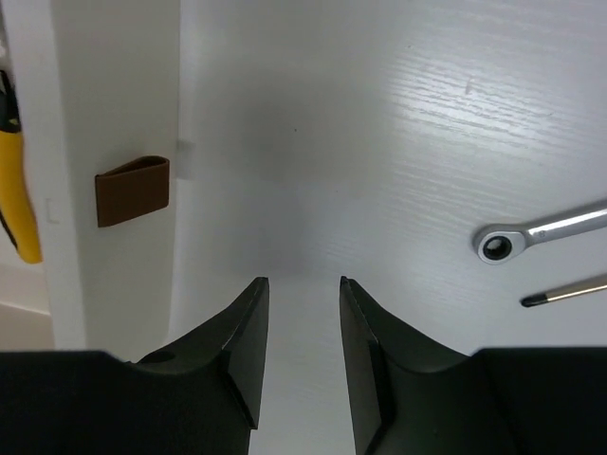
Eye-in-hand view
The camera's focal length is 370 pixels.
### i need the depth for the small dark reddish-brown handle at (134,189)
13.8 cm

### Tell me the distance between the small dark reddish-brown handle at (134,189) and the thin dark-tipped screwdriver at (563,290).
20.5 cm

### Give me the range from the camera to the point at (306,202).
18.5 cm

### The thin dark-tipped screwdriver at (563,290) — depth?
18.7 cm

